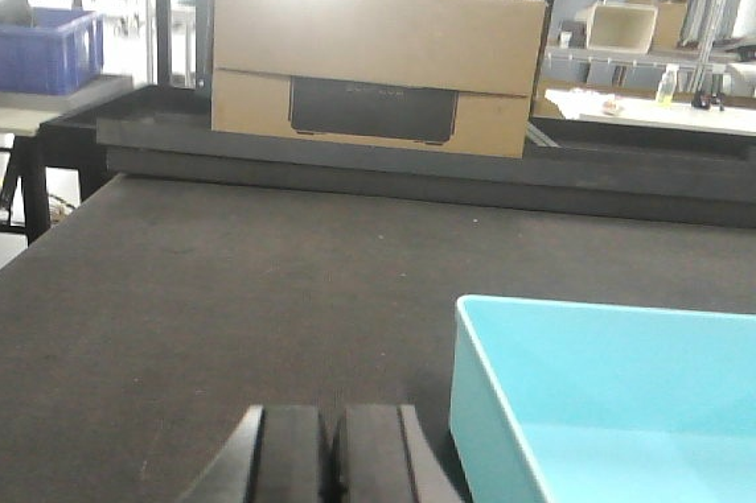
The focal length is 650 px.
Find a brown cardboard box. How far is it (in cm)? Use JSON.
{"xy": [373, 61], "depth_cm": 92.6}
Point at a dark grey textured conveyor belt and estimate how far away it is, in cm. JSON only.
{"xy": [216, 293], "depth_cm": 66.0}
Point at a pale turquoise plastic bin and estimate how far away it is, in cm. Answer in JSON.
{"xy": [611, 437], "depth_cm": 49.0}
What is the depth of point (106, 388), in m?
0.501
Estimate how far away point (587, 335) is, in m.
0.473
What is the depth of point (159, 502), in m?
0.399
